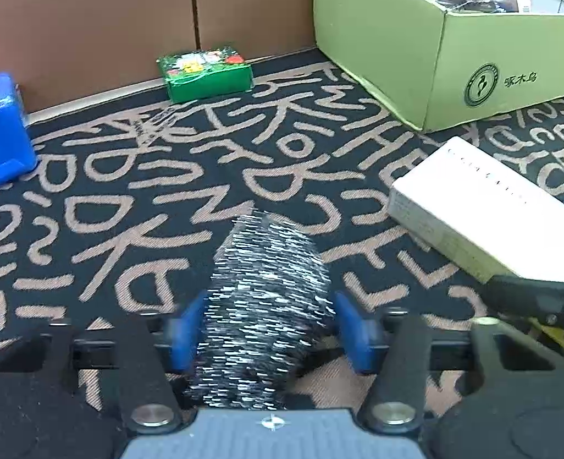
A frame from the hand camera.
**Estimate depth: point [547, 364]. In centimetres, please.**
approximately 6.9 centimetres

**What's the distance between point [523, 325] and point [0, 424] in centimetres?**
approximately 18.3 centimetres

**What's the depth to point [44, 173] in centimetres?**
approximately 21.9 centimetres

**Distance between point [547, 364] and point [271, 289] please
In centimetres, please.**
approximately 8.6 centimetres

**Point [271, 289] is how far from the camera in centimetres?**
approximately 13.2 centimetres

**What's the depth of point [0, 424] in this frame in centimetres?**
approximately 4.9 centimetres

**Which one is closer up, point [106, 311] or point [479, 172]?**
point [106, 311]

